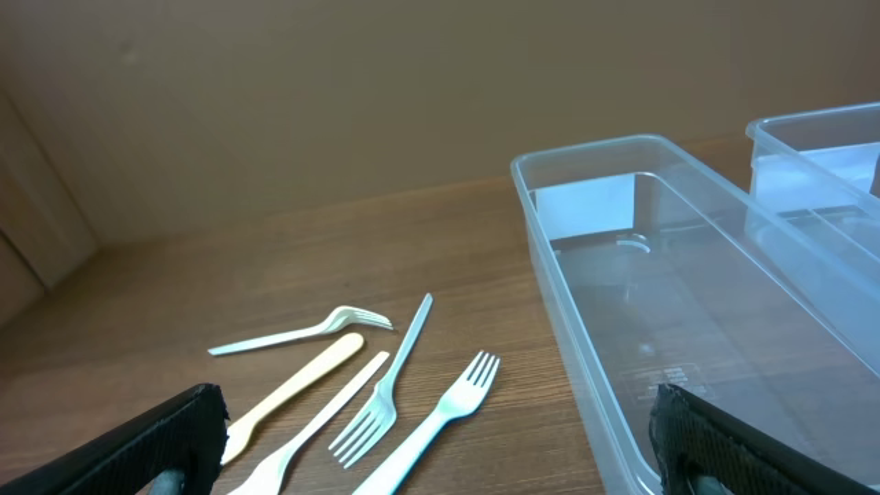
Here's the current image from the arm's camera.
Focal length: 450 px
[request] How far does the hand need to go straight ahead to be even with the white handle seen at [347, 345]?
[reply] approx. 22.5 cm
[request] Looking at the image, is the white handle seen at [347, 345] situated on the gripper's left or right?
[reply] left
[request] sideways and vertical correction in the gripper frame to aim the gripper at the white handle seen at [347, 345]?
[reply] 7.7 cm to the left; 16.2 cm down
